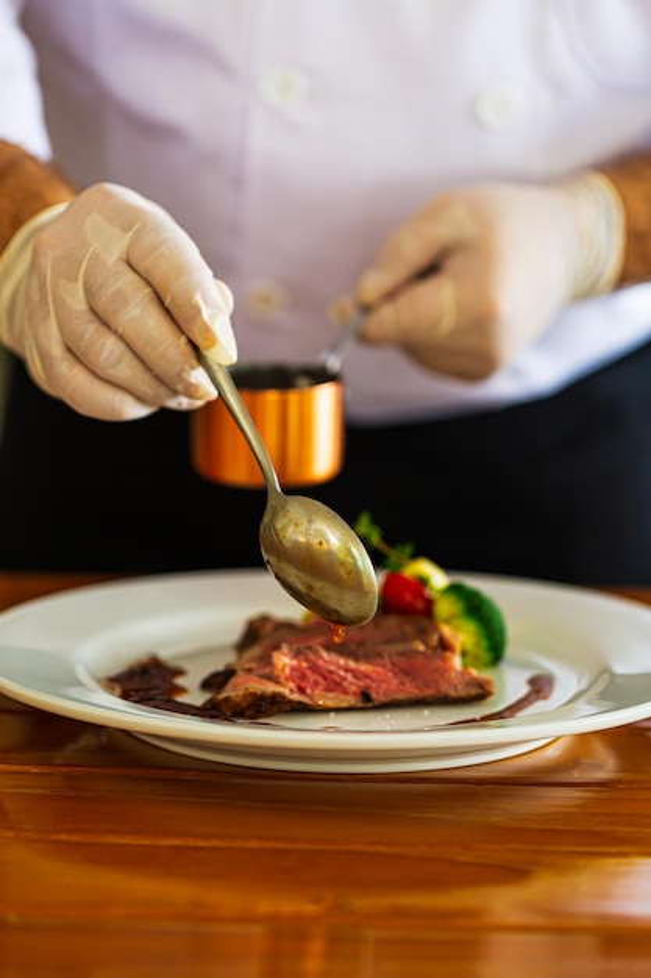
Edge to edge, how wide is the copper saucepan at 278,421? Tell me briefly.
6.3cm or so.

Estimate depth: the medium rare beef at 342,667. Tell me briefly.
83.5cm from the camera.

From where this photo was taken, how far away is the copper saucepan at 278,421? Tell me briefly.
Approximately 94.3cm.

